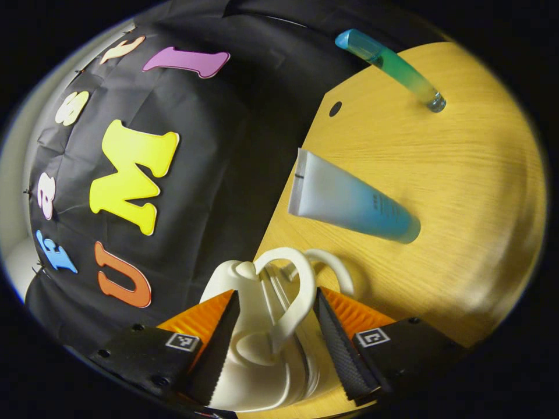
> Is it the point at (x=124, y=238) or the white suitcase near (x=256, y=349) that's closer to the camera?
The white suitcase near (x=256, y=349)
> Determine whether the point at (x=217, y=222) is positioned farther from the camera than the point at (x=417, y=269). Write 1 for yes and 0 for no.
1
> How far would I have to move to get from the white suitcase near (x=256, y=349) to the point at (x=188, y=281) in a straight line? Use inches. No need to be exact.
About 21 inches
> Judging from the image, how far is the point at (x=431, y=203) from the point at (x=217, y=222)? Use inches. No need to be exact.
About 19 inches
